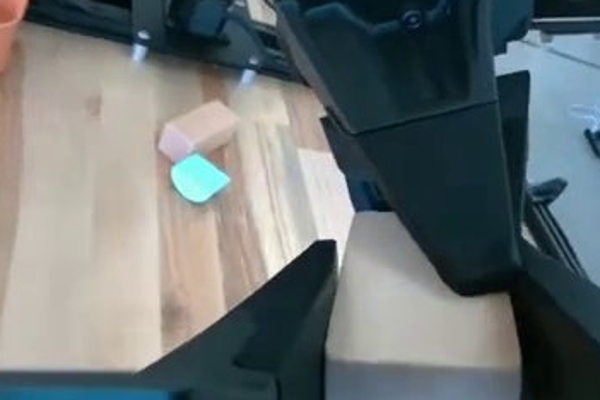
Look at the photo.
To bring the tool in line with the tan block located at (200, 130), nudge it left.
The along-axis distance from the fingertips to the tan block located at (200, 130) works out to 34.4 cm.
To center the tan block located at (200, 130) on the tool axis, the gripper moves 14.2 cm to the left and 7.5 cm down.
